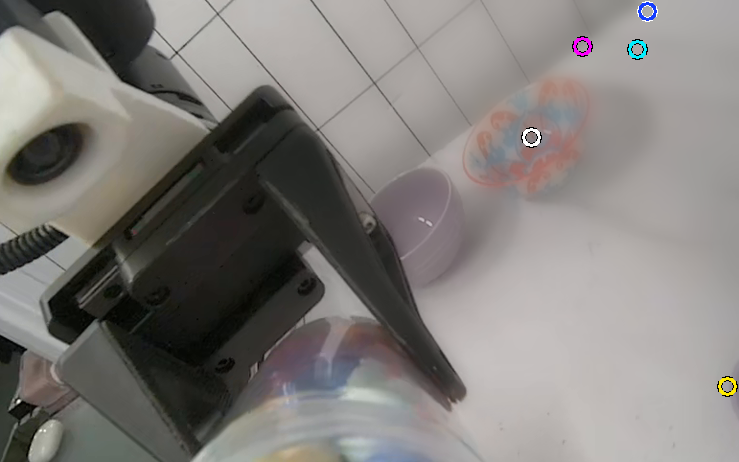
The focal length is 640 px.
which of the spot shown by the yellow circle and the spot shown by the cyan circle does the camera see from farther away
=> The spot shown by the cyan circle
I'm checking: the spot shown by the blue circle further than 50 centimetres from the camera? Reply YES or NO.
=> YES
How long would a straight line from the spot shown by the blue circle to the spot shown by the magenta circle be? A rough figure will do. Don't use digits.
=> Seven centimetres
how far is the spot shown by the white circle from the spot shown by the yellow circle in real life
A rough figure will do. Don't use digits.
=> Twenty-eight centimetres
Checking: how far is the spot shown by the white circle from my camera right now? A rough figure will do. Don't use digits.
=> Sixty-two centimetres
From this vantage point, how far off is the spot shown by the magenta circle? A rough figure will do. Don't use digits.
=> Seventy-one centimetres
